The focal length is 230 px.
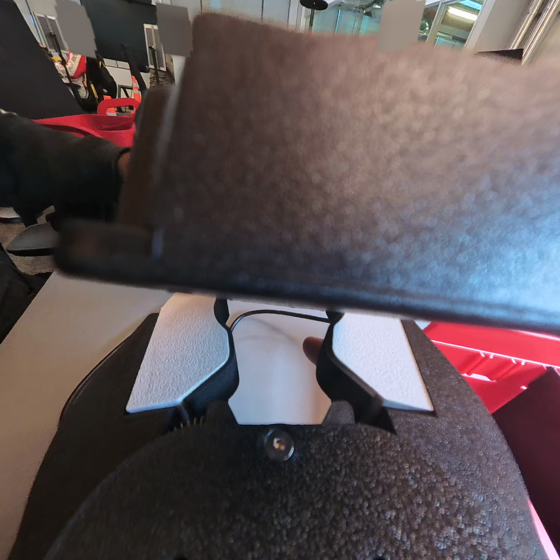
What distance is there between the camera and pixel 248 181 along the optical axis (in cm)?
3.8

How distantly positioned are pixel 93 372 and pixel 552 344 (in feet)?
1.150

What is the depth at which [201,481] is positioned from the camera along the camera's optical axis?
0.044 metres

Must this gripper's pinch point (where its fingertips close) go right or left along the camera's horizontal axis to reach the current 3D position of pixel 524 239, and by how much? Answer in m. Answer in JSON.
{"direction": "right", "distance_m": 0.042}

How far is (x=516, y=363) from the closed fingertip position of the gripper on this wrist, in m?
0.192

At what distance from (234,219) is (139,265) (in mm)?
17

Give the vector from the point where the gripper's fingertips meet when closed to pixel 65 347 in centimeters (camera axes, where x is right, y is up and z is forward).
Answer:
(-19.8, -7.1, 7.3)

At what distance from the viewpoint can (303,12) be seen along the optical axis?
182.70 inches

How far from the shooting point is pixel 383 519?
4.0 centimetres

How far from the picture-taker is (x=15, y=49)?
0.772 meters

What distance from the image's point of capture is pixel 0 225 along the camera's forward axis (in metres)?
1.580

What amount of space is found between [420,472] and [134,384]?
0.071 metres

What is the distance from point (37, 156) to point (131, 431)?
1.424 feet

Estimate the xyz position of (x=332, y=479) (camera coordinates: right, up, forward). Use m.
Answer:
(0.010, -0.038, 0.045)

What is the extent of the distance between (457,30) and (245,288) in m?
6.708

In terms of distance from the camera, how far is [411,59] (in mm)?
40

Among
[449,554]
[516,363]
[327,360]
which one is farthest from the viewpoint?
[516,363]

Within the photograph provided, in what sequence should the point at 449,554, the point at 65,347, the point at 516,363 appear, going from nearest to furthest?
the point at 449,554, the point at 516,363, the point at 65,347

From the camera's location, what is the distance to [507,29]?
3506 millimetres

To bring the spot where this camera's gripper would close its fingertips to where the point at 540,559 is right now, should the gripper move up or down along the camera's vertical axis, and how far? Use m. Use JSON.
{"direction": "down", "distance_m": 0.055}

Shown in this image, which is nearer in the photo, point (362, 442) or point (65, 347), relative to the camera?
point (362, 442)

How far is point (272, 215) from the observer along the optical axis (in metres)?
0.038

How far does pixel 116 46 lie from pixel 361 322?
5333mm

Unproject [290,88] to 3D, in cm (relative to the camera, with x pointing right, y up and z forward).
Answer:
(0.2, 3.2, 3.9)

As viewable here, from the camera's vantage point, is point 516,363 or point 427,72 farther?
point 516,363

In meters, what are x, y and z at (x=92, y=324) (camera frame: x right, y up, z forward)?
(-0.192, -0.045, 0.240)
